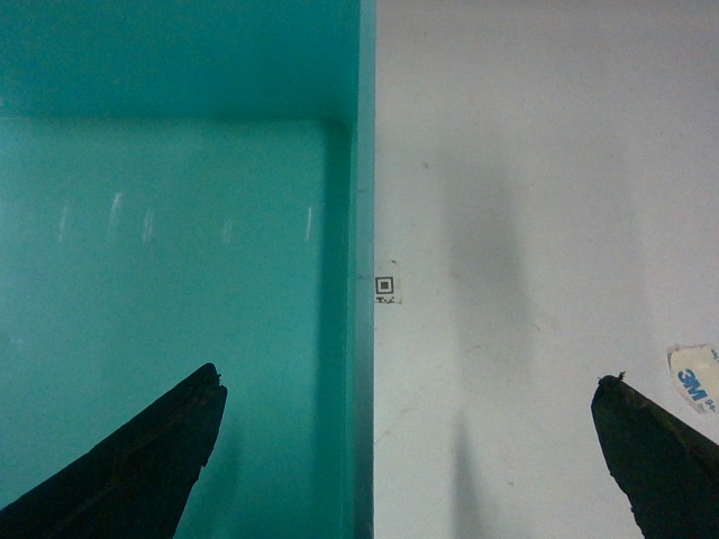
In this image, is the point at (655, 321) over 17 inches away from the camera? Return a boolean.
False

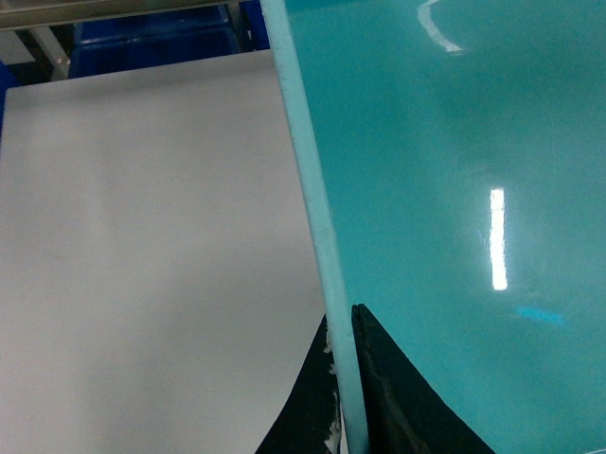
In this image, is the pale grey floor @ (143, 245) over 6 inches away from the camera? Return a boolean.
True

